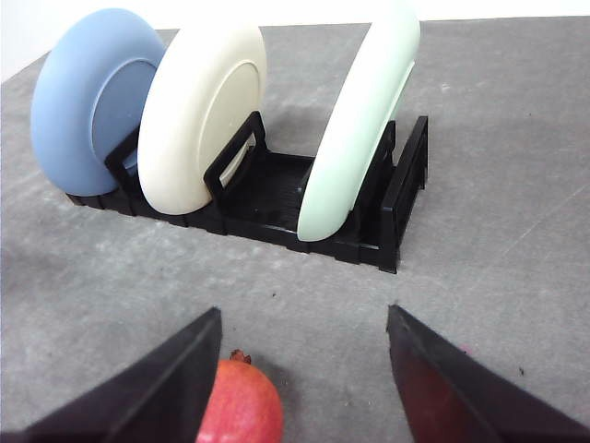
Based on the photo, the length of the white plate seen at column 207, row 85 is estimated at 16.7 cm.
